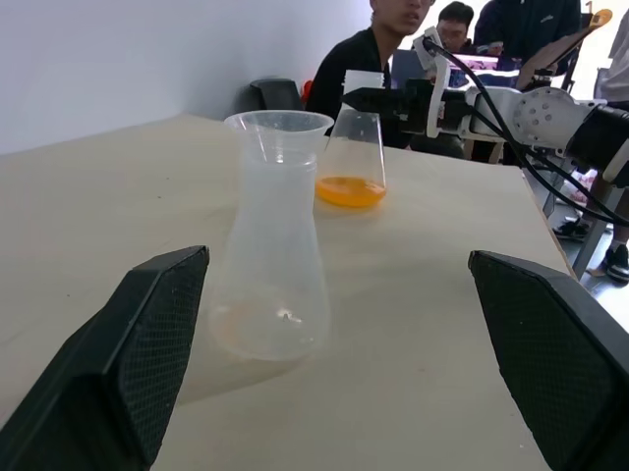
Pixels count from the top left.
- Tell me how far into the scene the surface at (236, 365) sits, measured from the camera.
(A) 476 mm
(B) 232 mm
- (B)
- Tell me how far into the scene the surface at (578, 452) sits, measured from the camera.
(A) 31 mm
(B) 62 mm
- (B)
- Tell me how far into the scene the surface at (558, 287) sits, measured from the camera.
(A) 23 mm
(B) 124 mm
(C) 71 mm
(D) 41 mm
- (C)
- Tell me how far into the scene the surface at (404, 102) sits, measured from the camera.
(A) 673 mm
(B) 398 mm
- (B)
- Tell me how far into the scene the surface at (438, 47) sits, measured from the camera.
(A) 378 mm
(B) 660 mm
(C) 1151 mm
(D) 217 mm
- (A)
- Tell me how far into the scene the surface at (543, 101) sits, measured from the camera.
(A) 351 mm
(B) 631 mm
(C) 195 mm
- (A)
